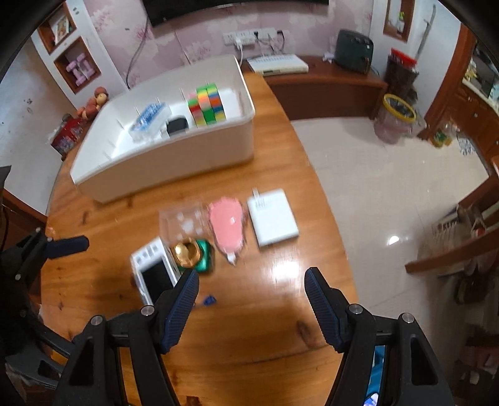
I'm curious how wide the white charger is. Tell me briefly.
Around 4.4 cm across.
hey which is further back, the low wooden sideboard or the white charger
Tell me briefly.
It would be the low wooden sideboard.
